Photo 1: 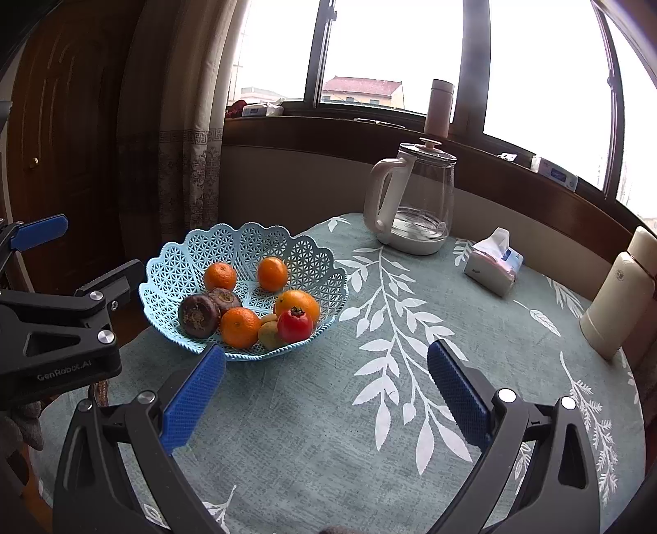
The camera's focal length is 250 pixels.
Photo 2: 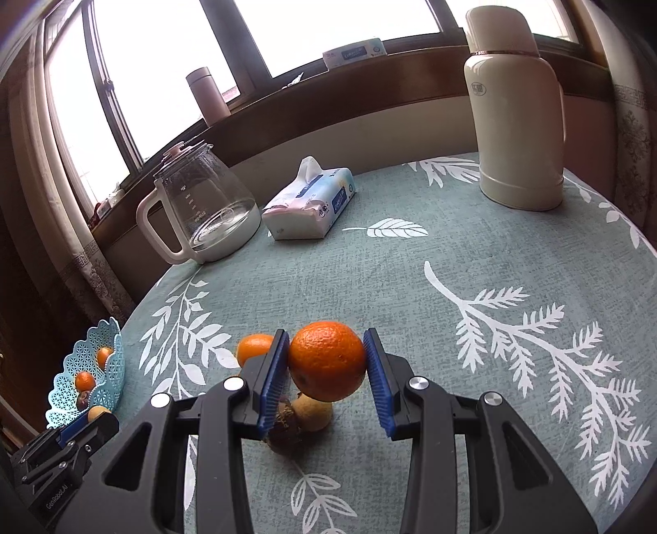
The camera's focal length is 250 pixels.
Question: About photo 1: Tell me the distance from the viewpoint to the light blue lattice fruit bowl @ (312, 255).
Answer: About 315 mm.

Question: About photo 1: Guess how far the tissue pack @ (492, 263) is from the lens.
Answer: About 359 mm from the camera.

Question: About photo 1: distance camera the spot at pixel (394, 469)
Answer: 146 mm, roughly.

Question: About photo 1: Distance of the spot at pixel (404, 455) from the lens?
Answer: Somewhere near 157 mm.

